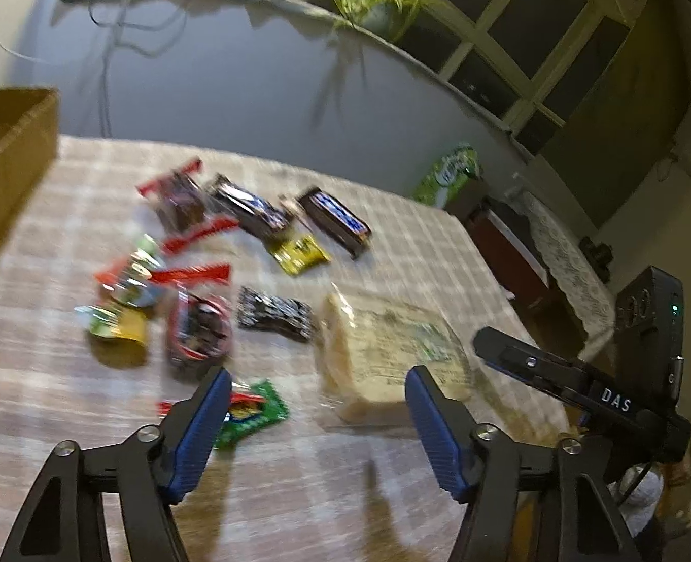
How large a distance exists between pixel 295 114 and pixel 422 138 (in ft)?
1.26

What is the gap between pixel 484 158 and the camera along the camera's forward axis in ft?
3.16

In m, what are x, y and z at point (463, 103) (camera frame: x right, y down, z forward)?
(0.352, -0.514, 0.759)

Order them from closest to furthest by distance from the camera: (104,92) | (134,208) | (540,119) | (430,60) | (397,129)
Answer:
(134,208)
(104,92)
(397,129)
(430,60)
(540,119)

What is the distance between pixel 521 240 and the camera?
3.268 feet

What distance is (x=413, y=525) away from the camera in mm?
147

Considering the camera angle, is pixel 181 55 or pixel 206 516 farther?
pixel 181 55

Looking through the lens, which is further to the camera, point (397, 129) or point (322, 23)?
point (397, 129)

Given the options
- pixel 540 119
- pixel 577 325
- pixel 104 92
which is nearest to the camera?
pixel 104 92

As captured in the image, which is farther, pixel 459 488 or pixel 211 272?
pixel 211 272

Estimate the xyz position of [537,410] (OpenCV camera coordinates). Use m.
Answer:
(0.224, 0.145, 0.287)

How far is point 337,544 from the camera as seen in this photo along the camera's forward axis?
12.1 centimetres

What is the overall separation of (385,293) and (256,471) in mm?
186

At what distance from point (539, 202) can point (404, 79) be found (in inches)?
33.48

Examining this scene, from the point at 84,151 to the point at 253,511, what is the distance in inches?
12.39

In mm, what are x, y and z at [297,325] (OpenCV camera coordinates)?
(-31, 29, 198)

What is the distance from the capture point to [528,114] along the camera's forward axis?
168.3 cm

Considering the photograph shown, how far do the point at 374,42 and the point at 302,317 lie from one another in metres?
0.68

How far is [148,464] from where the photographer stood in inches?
2.20

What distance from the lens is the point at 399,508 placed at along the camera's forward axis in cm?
15.1

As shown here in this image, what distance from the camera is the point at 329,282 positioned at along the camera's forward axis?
0.821 feet

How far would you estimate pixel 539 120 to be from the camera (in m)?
1.67

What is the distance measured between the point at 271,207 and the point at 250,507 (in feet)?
0.69
